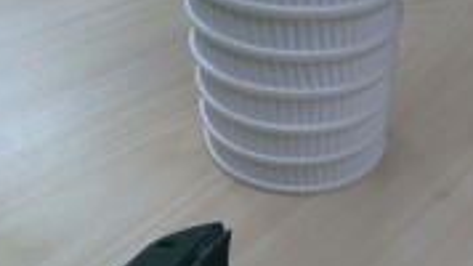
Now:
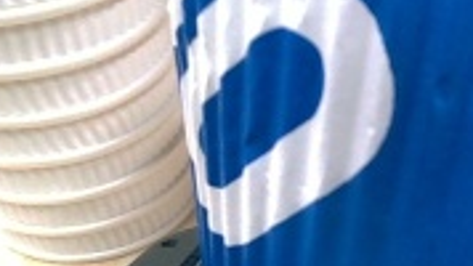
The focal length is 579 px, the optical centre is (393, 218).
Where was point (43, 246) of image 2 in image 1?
[256, 171]
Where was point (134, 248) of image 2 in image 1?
[325, 189]
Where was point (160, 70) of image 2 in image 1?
[388, 35]
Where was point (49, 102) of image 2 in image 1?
[308, 42]
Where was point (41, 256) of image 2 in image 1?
[251, 180]
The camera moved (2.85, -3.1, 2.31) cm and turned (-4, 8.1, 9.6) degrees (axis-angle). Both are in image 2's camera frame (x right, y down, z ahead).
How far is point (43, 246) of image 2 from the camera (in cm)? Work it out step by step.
Same point in image 1: (256, 171)
Lens distortion: small
Corrected for the turn = (256, 171) rotated by (4, -8.1, -9.6) degrees = (155, 159)
Shift in x = 155 - 43 = 112 px
Pixels from centre = 155 - 393 = -238 px
Depth = (focal length * move right - pixels from centre * move ahead) / shift = (579 * 2.85 - (-238) * 2.31) / 112 = (1650.15 - (-549.78)) / 112 = 2199.93 / 112 = 19.6 cm
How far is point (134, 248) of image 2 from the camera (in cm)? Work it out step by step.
Same point in image 1: (325, 189)
Lens distortion: small
Corrected for the turn = (325, 189) rotated by (4, -8.1, -9.6) degrees = (232, 166)
Shift in x = 232 - 134 = 98 px
Pixels from centre = 232 - 393 = -161 px
Depth = (focal length * move right - pixels from centre * move ahead) / shift = (579 * 2.85 - (-161) * 2.31) / 98 = (1650.15 - (-371.91)) / 98 = 2022.06 / 98 = 20.6 cm
